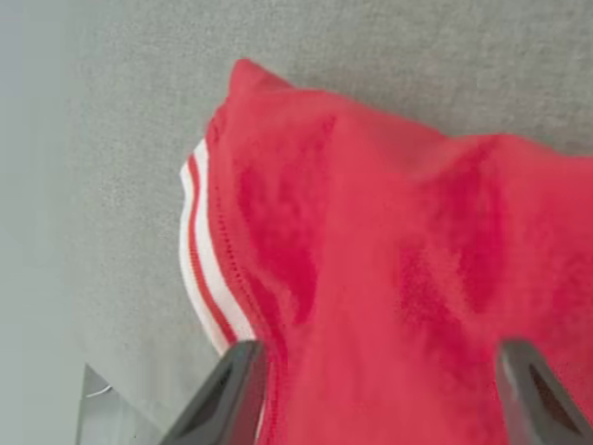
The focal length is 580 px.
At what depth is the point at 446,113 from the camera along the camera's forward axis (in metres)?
0.161

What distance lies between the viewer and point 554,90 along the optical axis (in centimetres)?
13.6

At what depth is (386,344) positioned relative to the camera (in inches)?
5.36

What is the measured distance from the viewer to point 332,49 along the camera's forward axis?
7.94 inches

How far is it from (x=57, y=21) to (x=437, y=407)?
0.431 m

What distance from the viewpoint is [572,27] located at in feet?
0.437

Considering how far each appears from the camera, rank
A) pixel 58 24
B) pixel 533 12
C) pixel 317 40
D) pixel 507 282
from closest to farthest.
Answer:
pixel 507 282 → pixel 533 12 → pixel 317 40 → pixel 58 24

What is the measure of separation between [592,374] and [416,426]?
45 mm

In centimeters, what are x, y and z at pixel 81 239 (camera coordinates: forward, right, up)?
(40.8, -13.8, -1.3)

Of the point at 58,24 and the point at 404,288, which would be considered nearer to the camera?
the point at 404,288

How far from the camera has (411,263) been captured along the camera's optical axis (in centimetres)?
12.9

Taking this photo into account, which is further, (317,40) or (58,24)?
(58,24)

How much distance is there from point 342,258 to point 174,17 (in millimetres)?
194

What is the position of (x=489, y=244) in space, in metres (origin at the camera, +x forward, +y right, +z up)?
(0.120, 0.041, -0.005)

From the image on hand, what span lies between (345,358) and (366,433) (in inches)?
0.86

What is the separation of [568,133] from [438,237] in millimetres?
42

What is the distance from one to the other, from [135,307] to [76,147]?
135mm

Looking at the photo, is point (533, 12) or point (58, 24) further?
point (58, 24)

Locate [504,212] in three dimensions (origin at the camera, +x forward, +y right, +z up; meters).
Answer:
(0.118, 0.043, 0.002)

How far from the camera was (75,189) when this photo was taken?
1.371 feet

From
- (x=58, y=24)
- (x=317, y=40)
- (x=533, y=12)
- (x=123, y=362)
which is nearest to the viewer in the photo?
(x=533, y=12)

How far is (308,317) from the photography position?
0.162 metres

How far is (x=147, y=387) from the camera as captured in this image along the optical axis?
1.064 feet
